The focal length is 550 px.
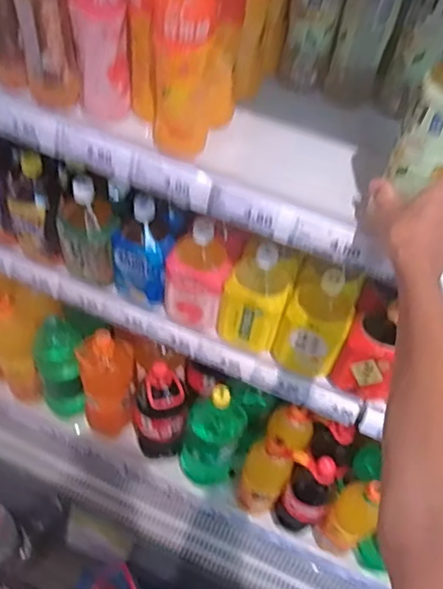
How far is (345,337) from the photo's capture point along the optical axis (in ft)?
2.639

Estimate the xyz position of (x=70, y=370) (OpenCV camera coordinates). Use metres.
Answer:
(-0.304, 0.158, 1.088)

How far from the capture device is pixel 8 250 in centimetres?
98.3

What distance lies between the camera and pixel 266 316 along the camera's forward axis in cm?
83.2

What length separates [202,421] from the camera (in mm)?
993

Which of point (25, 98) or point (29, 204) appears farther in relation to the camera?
point (29, 204)

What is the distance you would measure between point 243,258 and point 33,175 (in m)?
0.345

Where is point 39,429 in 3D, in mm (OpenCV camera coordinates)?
(-424, 320, 1233)

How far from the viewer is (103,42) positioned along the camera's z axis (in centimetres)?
64.8

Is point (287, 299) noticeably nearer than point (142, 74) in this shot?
No

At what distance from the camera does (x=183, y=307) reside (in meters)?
0.900

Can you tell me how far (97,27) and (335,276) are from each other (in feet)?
1.348

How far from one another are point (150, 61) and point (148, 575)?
98.0 cm

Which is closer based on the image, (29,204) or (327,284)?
(327,284)

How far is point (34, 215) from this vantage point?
2.917ft

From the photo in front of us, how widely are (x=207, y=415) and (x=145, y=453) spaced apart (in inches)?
10.43

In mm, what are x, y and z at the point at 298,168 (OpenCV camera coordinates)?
(94, -150, 728)

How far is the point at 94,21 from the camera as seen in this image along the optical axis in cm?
63.4

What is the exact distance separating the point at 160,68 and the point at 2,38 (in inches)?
8.25

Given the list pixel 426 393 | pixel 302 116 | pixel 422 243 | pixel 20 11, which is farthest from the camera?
pixel 302 116

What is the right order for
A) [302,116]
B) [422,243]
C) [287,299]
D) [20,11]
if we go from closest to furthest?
[422,243], [20,11], [302,116], [287,299]

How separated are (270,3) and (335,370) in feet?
1.615

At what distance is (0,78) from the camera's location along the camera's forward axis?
2.440 ft
